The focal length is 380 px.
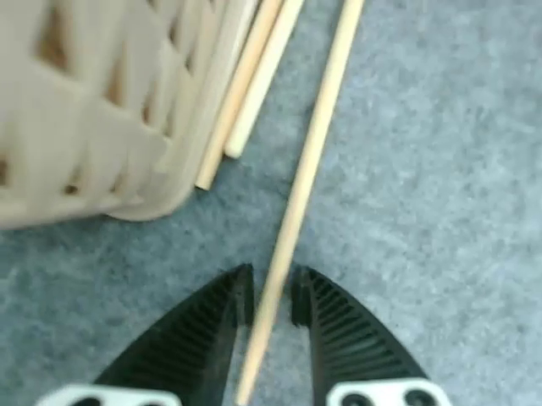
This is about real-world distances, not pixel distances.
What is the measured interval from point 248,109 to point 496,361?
111 mm

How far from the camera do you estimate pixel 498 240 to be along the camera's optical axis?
0.392 ft

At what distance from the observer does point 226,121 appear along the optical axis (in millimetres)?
114

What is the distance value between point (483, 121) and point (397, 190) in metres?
0.034

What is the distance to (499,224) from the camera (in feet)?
0.392

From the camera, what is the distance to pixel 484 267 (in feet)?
0.393

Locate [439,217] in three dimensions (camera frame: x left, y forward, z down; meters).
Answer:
(-0.049, 0.119, 0.004)

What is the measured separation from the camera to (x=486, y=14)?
0.118 m

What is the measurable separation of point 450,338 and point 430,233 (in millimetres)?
34

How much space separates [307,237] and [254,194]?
0.021 metres

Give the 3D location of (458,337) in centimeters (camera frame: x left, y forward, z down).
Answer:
(-5.6, 12.1, 4.2)

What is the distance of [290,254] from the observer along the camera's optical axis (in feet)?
0.384

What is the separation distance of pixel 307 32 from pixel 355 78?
2.0 cm

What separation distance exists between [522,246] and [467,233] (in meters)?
0.018

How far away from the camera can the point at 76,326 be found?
0.385ft

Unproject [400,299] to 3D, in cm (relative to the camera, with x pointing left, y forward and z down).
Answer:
(-3.7, 12.0, 3.0)

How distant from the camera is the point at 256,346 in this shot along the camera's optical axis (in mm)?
117

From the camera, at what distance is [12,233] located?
0.383ft
